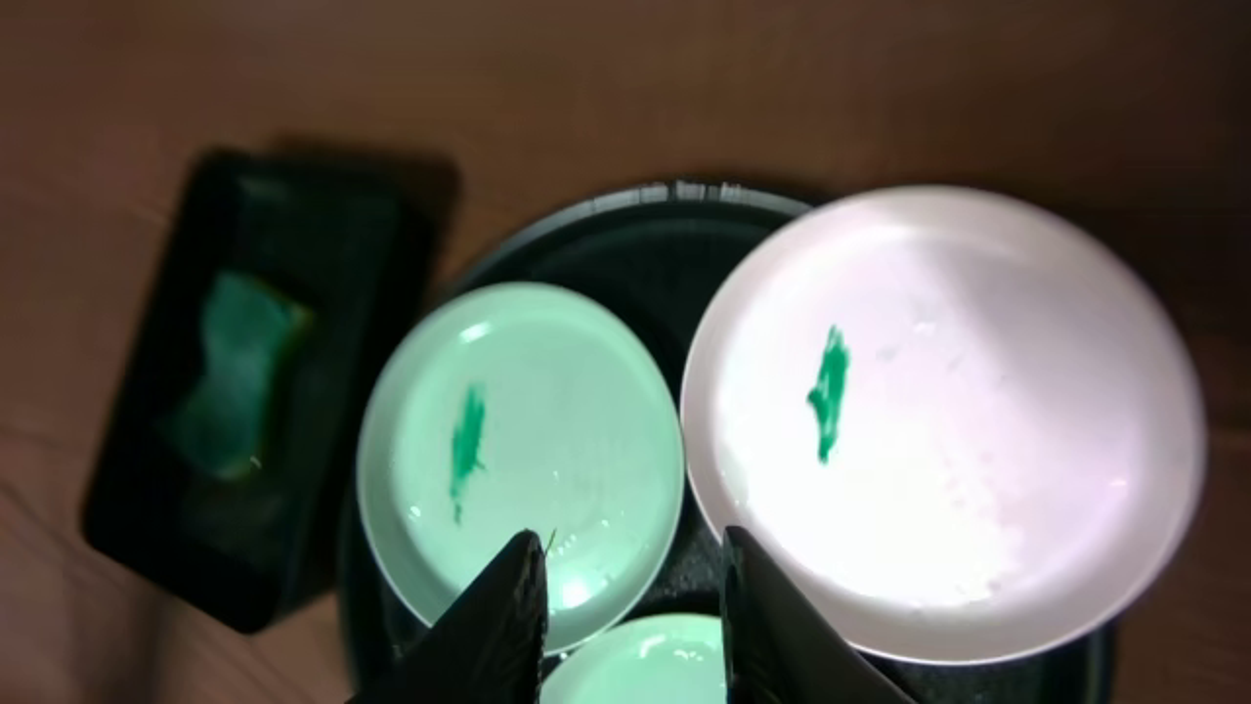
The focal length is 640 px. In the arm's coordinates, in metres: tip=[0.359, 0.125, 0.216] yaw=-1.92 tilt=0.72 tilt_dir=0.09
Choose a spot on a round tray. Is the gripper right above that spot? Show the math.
Round tray: at (673, 223)
Where the gripper would land: (784, 519)
Gap right in the picture ~ -0.048 m
Gap up in the picture ~ 0.145 m
Picture right, in the arm's axes = (cos(yaw), sin(yaw)) = (cos(-1.92), sin(-1.92)) = (-0.342, -0.940)
Picture up, in the arm's axes = (-sin(yaw), cos(yaw)) = (0.940, -0.342)
Move = gap right * picture right + gap up * picture up = -0.048 * (-0.342, -0.940) + 0.145 * (0.940, -0.342) = (0.153, -0.004) m
Goal = tip + move = (0.359, 0.125) + (0.153, -0.004) = (0.512, 0.121) m
Distance to move = sqrt(0.153**2 + (-0.004)**2) = 0.153 m
Lined up (within 0.02 m)? 0.153 >= 0.02, so no
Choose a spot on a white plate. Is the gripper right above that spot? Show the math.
White plate: at (978, 450)
Where the gripper would land: (784, 519)
Gap right in the picture ~ 0.079 m
Gap up in the picture ~ 0.029 m
Picture right, in the arm's axes = (cos(yaw), sin(yaw)) = (cos(-1.92), sin(-1.92)) = (-0.342, -0.940)
Picture up, in the arm's axes = (-sin(yaw), cos(yaw)) = (0.940, -0.342)
Move = gap right * picture right + gap up * picture up = 0.079 * (-0.342, -0.940) + 0.029 * (0.940, -0.342) = (0.000, -0.084) m
Goal = tip + move = (0.359, 0.125) + (0.000, -0.084) = (0.359, 0.041) m
Distance to move = sqrt(0.000**2 + (-0.084)**2) = 0.084 m
Lined up (within 0.02 m)? 0.084 >= 0.02, so no
